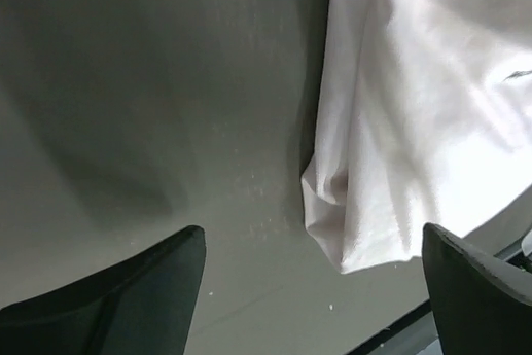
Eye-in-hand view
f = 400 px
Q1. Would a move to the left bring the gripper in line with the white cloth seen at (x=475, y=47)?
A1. no

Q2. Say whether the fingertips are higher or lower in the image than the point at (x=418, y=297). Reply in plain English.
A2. The fingertips are higher in the image.

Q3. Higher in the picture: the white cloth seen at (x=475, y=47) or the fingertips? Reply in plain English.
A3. The white cloth seen at (x=475, y=47) is higher in the picture.

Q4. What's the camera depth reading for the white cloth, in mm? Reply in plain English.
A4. Its depth is about 124 millimetres.

